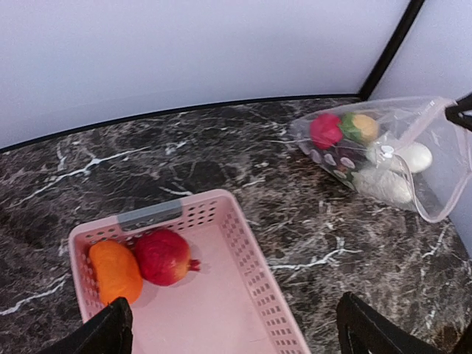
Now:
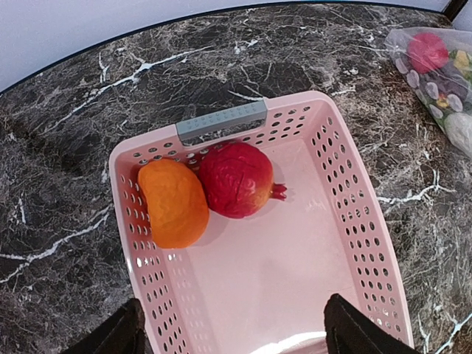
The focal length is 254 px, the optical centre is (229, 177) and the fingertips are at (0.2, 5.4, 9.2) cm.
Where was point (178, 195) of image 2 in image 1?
[119, 267]
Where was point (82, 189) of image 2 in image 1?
[43, 260]
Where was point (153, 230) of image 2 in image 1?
[101, 292]
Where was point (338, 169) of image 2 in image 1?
[241, 246]
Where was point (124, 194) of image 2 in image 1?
[79, 265]
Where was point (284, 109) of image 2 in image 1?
[195, 204]
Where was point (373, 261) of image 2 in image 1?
[274, 313]
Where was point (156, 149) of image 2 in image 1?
[103, 232]
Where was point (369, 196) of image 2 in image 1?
[260, 264]
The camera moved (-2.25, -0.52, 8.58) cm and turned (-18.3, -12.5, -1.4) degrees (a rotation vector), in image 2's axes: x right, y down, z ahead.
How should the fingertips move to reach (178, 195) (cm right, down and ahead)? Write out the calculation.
In image 1: (119, 267)
Lens distortion: too large to triangulate
Depth ≈ 20.0 cm
Right of the camera = (x - centre x) × depth / focal length = (178 - 229) × 20.0 / 254 = -4.0 cm
Down from the camera = (y - centre y) × depth / focal length = (195 - 177) × 20.0 / 254 = 1.4 cm
Offset = (right, down, depth) - fingertips = (-4.0, 1.4, 20.0) - (0.2, 5.4, 9.2) = (-4.2, -4.0, 10.8) cm
Is that point where the fingertips would close? no
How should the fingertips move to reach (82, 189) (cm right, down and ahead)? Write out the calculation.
In image 1: (43, 260)
Lens distortion: too large to triangulate
Depth ≈ 28.0 cm
Right of the camera ≈ -18.3 cm
Down from the camera ≈ 1.5 cm
Offset = (right, down, depth) - fingertips = (-18.3, 1.5, 28.0) - (0.2, 5.4, 9.2) = (-18.5, -3.9, 18.8) cm
Is that point where the fingertips would close? no
